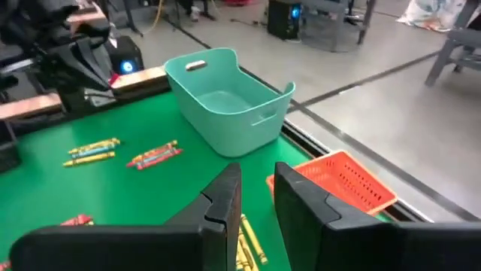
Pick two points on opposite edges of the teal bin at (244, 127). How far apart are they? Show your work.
True size: about 28.6 cm
Edge pixels: (165, 69), (279, 130)
Size in the image = sqrt((279 - 165)^2 + (130 - 69)^2) = 129 px
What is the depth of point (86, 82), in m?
0.356
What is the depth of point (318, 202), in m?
0.070
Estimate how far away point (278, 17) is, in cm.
352.3
